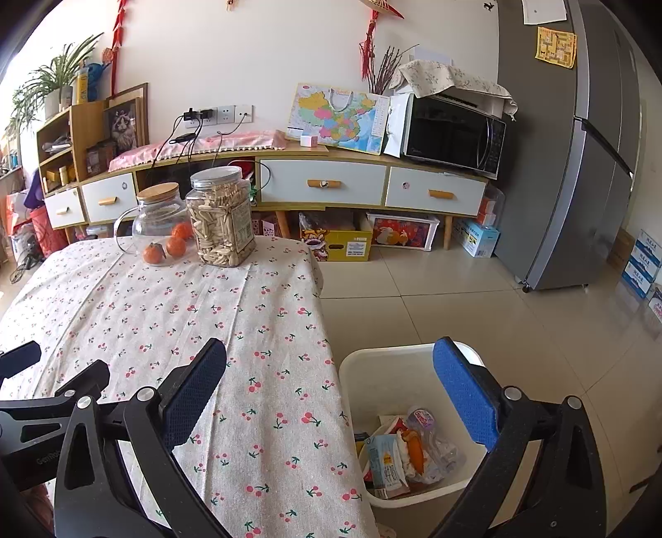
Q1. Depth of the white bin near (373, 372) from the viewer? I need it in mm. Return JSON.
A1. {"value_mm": 362}

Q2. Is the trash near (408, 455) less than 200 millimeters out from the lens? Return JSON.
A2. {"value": false}

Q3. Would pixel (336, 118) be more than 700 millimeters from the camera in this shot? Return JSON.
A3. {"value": true}

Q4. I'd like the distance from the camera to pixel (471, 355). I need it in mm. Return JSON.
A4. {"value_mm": 339}

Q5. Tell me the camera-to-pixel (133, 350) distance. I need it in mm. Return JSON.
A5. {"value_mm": 239}

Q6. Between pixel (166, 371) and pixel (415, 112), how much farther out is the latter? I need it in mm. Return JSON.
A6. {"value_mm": 506}

